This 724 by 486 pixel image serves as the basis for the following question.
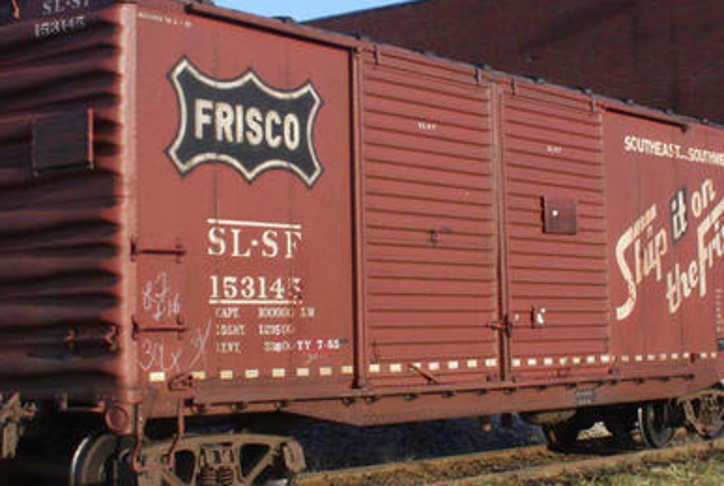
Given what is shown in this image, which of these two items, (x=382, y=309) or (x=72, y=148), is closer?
(x=72, y=148)

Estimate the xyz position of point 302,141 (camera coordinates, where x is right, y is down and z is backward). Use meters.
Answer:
(-0.50, -0.85, -9.71)

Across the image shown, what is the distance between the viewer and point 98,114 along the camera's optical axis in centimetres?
845

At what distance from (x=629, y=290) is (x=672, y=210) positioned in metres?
1.60

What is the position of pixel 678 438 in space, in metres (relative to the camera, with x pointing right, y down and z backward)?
(4.17, 2.57, -15.76)

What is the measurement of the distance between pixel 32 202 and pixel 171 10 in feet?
5.93

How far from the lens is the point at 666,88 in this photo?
30.9 meters

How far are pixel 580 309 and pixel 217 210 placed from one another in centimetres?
500

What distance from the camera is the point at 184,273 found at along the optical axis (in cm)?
868

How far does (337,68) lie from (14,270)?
326 centimetres

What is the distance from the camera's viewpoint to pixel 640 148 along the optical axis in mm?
13836

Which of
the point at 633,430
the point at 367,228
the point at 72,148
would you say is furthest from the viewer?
the point at 633,430

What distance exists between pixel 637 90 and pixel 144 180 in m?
24.9

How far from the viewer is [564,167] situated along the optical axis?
12.5 meters

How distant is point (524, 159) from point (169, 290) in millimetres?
4753

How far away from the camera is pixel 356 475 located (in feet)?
37.5

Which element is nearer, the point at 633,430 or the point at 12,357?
the point at 12,357

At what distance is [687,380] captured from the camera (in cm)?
1427

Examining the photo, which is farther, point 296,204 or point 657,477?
point 657,477

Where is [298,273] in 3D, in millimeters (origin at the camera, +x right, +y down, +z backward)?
(-520, 251, -9554)

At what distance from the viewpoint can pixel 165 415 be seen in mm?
8473

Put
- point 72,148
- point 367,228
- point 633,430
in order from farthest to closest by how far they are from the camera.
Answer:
point 633,430 > point 367,228 > point 72,148

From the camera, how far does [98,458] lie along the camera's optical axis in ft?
28.5
